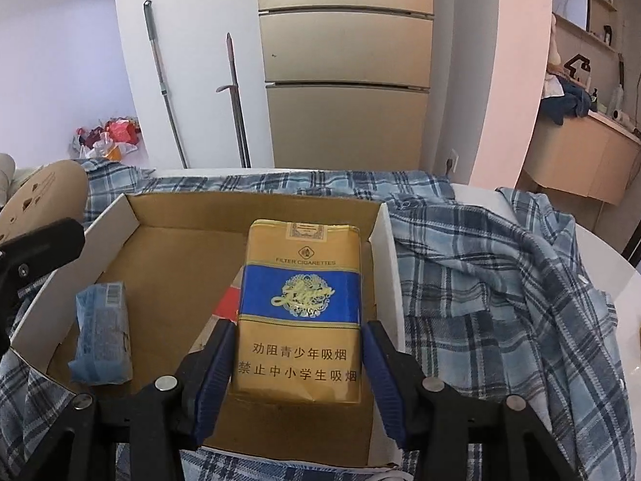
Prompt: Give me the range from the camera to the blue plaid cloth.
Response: Close to 17.6 centimeters.

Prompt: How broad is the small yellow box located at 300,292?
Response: Roughly 5.0 centimeters.

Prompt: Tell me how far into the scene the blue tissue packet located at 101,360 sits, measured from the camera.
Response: Somewhere near 14.0 centimeters.

